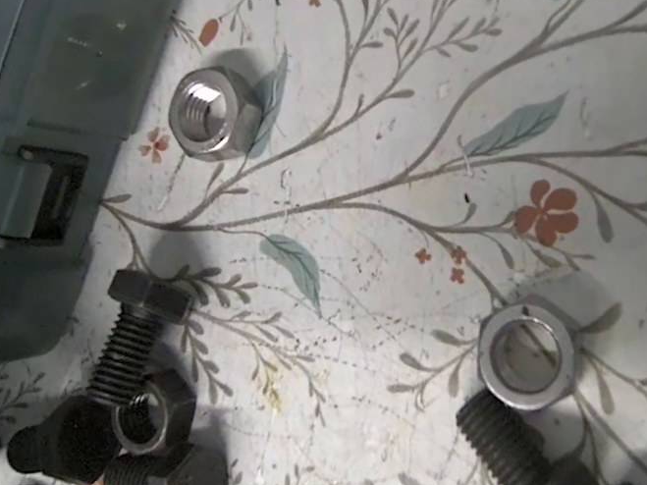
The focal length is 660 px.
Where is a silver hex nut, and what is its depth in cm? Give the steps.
Location: (211, 112)
Edges: (169, 100), (257, 129)
Apparent span = sqrt((257 - 169)^2 + (129 - 100)^2) = 93 px
Real span ≈ 2.8 cm
Depth = focal length * real span / apparent span = 660 * 2.8 / 93 = 19.9 cm
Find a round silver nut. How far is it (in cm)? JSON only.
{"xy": [528, 351], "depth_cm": 16.7}
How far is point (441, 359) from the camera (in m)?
0.176
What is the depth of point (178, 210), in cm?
20.7
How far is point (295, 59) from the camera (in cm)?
19.7
